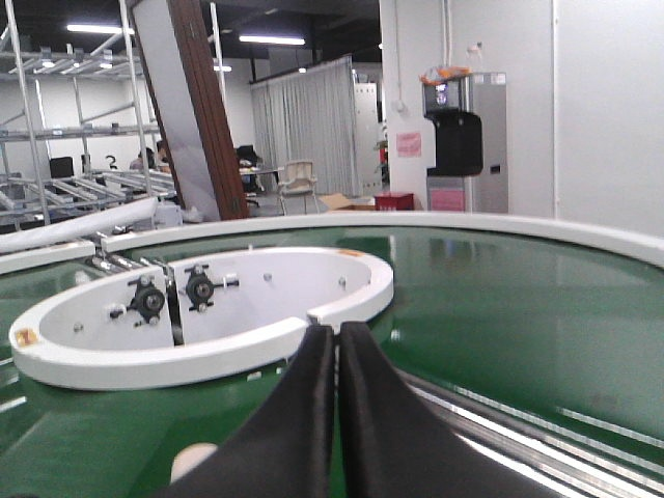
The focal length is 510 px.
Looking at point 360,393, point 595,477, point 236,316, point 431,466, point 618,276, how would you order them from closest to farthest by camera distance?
1. point 431,466
2. point 360,393
3. point 595,477
4. point 618,276
5. point 236,316

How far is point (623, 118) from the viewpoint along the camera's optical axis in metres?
3.147

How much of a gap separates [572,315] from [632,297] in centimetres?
13.3

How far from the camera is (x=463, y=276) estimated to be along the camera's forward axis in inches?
39.94

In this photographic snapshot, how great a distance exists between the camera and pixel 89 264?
142.8cm

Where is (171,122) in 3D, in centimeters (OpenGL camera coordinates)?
(-73.2, 49.2, -234.0)

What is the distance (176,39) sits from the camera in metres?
2.020

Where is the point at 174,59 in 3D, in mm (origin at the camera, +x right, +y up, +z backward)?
(-638, 694, -2085)

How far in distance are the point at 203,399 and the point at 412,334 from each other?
0.998 feet

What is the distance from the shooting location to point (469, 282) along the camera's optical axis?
972mm

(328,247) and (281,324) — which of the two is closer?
(281,324)

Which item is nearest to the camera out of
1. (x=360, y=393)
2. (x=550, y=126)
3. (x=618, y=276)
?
(x=360, y=393)

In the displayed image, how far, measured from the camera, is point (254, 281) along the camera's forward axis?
47.18 inches

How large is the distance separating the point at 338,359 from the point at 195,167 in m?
2.266

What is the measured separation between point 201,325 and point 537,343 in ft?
2.481

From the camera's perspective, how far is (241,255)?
120.4 centimetres

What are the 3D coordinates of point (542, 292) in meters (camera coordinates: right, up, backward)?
(0.357, -0.104, -0.882)

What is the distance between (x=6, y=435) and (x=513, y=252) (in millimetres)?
991

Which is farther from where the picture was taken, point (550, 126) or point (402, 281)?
point (550, 126)

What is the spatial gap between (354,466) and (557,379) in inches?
22.43

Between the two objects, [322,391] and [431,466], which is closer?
[431,466]

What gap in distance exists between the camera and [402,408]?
80 mm

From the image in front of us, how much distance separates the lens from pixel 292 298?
117.8 centimetres
